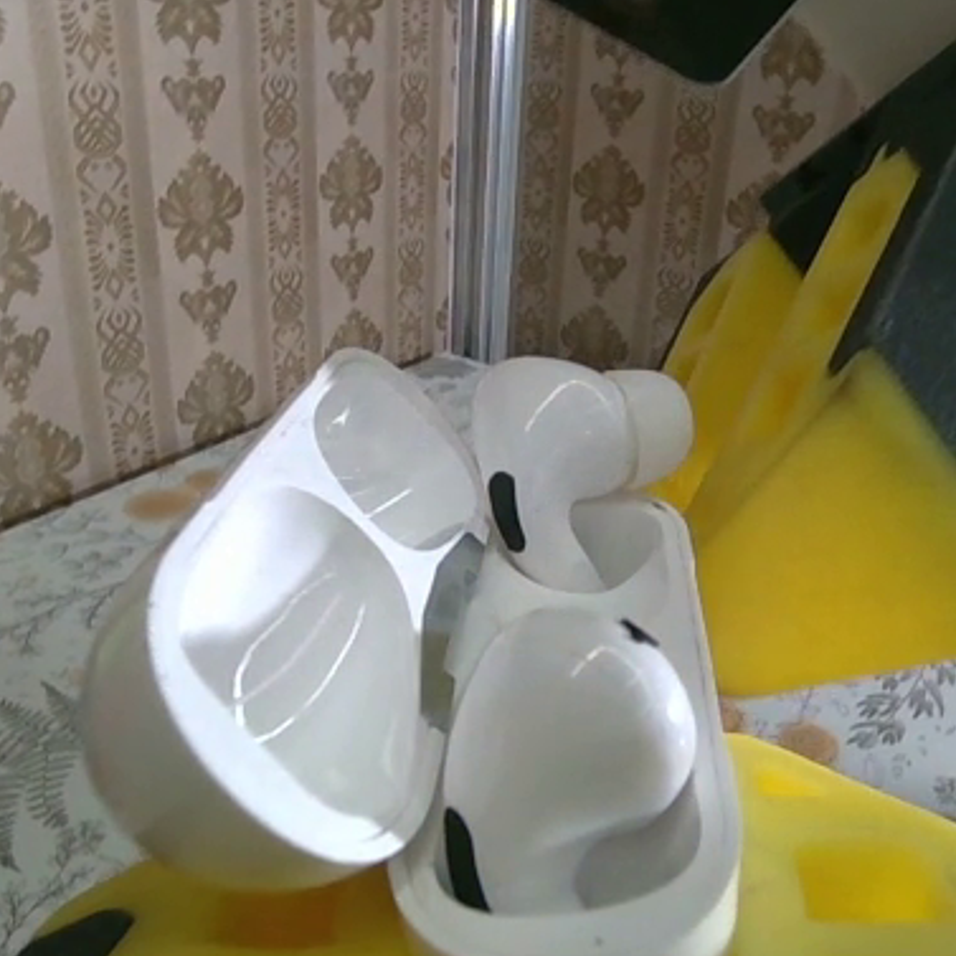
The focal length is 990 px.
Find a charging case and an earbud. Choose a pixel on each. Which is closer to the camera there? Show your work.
Charging case: at (282, 665), depth ≈ 5.9 cm
Earbud: at (569, 432), depth ≈ 9.5 cm
Depths: 5.9 < 9.5
Answer: charging case
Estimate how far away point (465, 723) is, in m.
0.060
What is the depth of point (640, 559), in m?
0.089
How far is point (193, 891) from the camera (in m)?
0.065
